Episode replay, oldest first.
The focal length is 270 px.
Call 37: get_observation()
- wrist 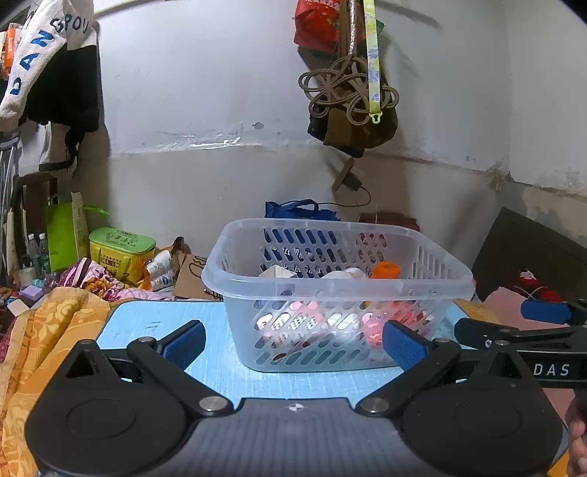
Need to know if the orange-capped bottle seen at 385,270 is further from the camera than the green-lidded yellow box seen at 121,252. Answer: No
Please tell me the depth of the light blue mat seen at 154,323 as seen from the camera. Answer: 34.5 centimetres
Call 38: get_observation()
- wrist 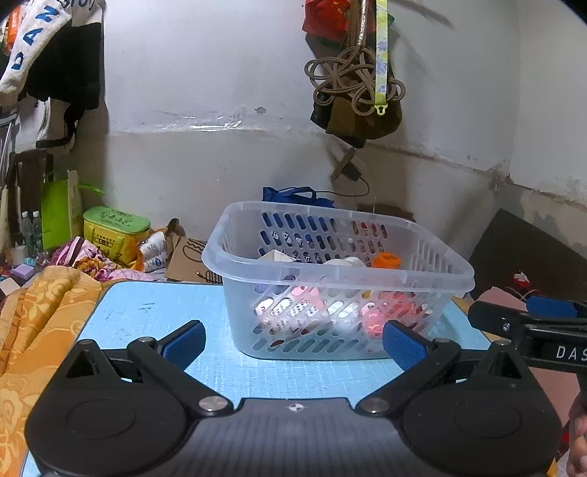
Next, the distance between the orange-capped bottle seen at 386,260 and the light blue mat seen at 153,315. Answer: 31.1 centimetres
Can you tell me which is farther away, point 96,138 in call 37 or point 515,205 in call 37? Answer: Point 515,205 in call 37
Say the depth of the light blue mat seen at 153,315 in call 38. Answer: 31.9 centimetres
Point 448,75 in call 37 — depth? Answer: 81.6 centimetres
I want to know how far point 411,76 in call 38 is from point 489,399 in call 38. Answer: 114.7 centimetres
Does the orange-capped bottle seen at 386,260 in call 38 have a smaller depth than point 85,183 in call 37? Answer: Yes
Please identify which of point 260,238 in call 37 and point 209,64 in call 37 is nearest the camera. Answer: Point 260,238 in call 37
